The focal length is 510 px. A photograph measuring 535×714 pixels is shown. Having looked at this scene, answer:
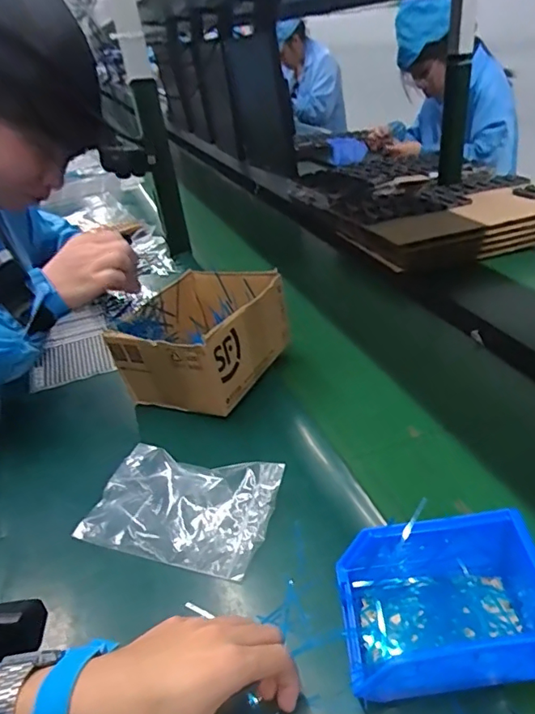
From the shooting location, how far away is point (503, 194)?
1.188 m

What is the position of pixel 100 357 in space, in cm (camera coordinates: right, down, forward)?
(-26.3, 1.3, 88.2)

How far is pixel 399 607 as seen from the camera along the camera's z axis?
0.343 meters

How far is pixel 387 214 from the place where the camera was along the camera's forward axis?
113.4 centimetres

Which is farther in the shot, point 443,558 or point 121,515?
point 121,515

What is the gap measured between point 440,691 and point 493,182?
1192 millimetres

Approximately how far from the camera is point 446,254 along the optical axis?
100.8 centimetres

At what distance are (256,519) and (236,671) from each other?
178 mm

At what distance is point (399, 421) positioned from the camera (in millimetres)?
579

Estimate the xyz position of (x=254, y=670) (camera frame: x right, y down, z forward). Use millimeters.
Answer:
(-9, 194, 286)

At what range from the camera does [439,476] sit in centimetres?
53.3

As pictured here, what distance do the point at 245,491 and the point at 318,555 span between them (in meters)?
0.095

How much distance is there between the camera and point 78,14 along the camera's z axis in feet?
7.153

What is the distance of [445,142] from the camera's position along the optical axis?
133.5 centimetres

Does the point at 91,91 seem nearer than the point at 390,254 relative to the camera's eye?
Yes

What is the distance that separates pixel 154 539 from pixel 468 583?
28.8cm

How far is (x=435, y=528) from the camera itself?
0.348m

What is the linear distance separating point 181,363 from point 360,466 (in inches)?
9.38

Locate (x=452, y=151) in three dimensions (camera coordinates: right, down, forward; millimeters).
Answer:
(462, -479, 1333)

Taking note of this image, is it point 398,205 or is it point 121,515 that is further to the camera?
point 398,205

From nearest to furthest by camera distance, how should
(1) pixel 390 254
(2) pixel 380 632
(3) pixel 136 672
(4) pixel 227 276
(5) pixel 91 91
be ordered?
(3) pixel 136 672, (2) pixel 380 632, (4) pixel 227 276, (5) pixel 91 91, (1) pixel 390 254

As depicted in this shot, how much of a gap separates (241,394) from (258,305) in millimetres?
115

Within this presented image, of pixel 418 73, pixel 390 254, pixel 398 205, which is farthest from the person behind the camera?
pixel 418 73
